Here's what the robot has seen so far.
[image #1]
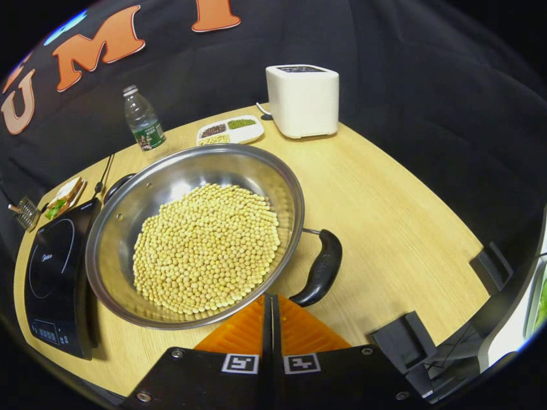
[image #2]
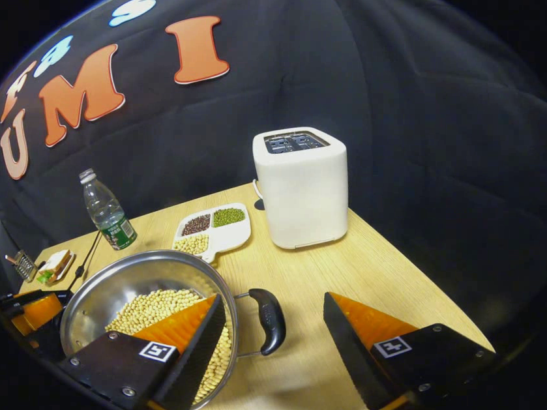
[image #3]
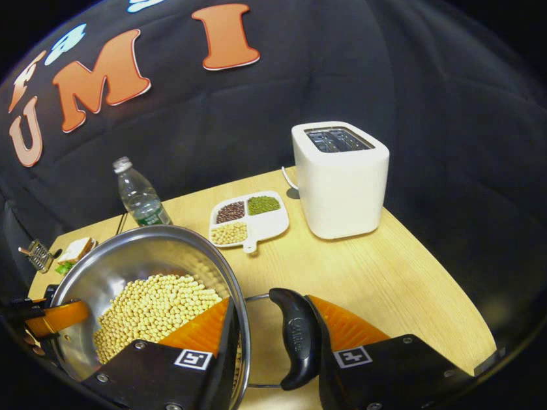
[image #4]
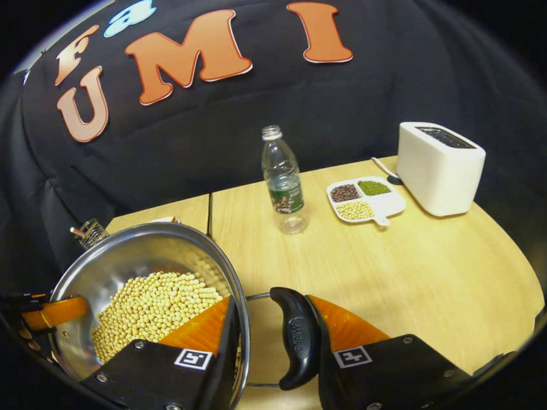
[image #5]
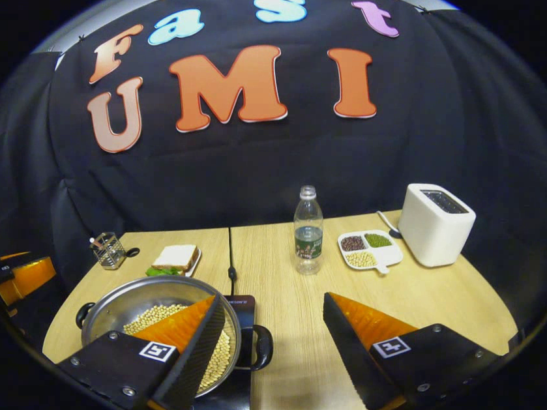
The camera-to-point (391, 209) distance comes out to 77.6 centimetres.
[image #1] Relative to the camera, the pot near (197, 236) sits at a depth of 24.5 centimetres.
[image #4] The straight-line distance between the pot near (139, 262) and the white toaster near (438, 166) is 50.1 centimetres.
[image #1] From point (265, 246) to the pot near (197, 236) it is 8.9 centimetres.
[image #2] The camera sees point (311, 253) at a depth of 29.8 centimetres.
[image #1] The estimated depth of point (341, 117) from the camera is 77.9 centimetres.
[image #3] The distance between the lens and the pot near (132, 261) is 22.3 centimetres.
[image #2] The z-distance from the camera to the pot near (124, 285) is 24.4 centimetres.
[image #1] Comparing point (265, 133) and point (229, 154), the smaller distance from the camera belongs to point (229, 154).
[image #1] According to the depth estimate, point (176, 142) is 49.9 centimetres from the camera.
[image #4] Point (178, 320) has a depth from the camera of 17.0 centimetres.
